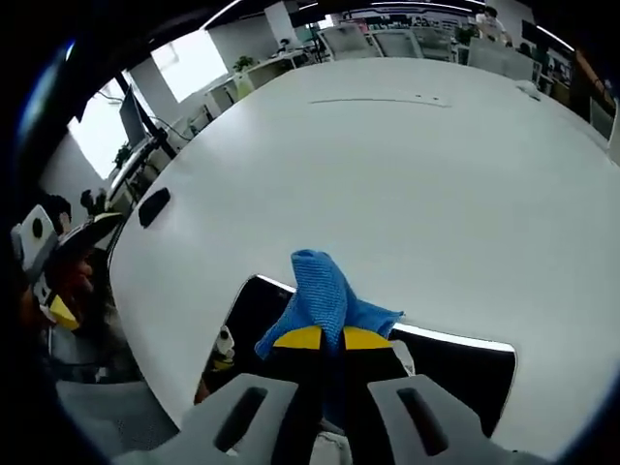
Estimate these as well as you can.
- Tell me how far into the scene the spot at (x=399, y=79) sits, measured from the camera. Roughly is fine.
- The camera is 40 centimetres from the spot at (x=399, y=79).
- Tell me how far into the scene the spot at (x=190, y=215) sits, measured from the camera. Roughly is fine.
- The camera is 28 centimetres from the spot at (x=190, y=215).
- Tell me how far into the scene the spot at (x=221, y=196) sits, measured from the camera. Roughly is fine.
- The camera is 27 centimetres from the spot at (x=221, y=196).
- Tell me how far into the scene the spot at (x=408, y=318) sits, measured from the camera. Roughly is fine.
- The camera is 12 centimetres from the spot at (x=408, y=318).
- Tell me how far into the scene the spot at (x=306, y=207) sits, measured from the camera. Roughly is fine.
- The camera is 21 centimetres from the spot at (x=306, y=207).
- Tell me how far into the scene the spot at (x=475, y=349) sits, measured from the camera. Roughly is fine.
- The camera is 9 centimetres from the spot at (x=475, y=349).
